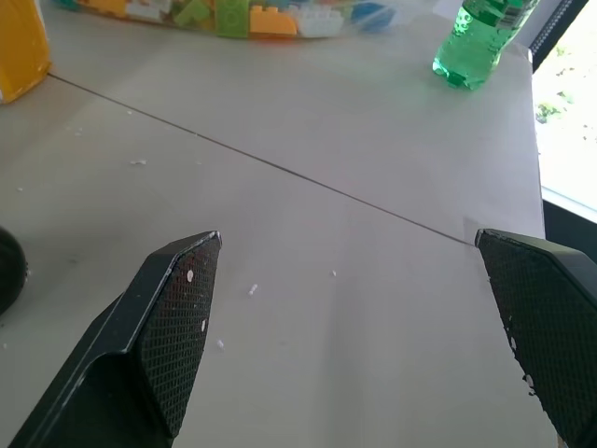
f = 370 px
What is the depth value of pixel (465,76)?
41.5 centimetres

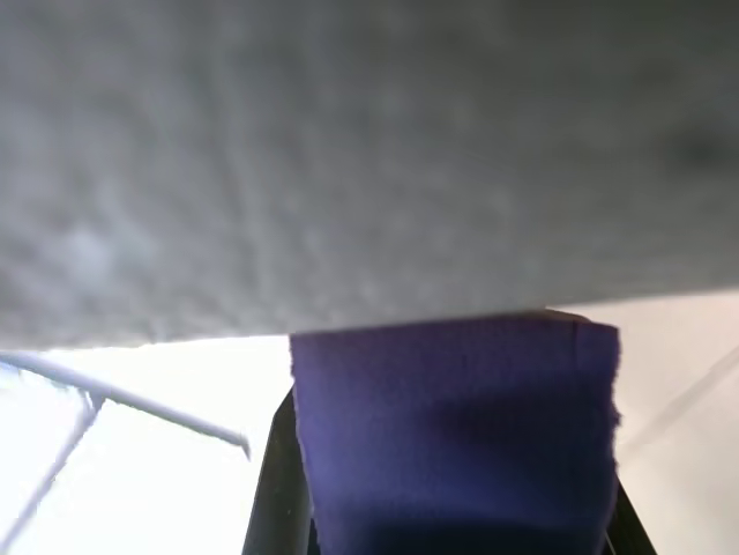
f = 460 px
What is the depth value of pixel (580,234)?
4.7 centimetres

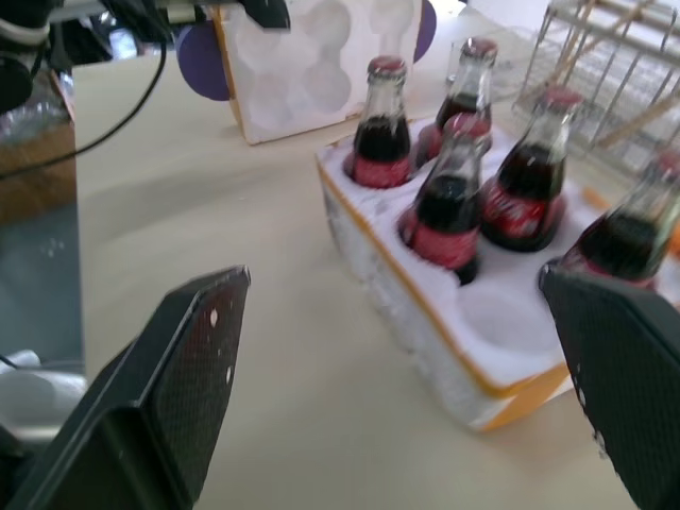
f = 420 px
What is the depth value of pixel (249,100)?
50.2 centimetres

